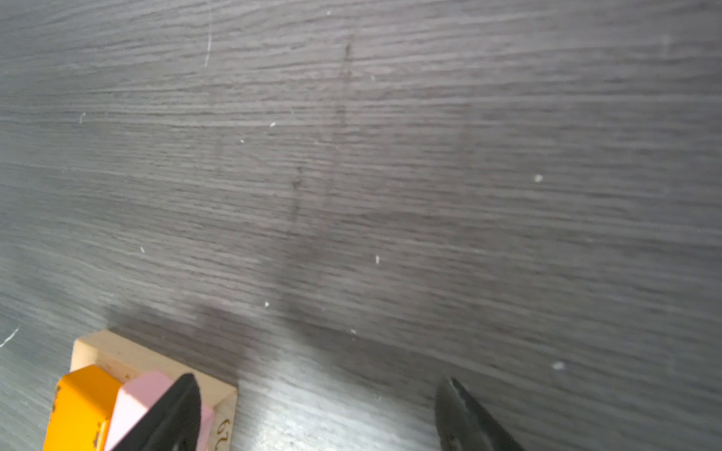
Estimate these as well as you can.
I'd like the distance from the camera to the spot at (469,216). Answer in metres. 0.103m
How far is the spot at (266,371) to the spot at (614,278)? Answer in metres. 0.108m
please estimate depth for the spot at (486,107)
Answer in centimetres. 10.1cm
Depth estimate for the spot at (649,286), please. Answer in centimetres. 9.2cm
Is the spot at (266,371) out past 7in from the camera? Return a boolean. False
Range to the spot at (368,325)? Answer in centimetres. 11.0cm
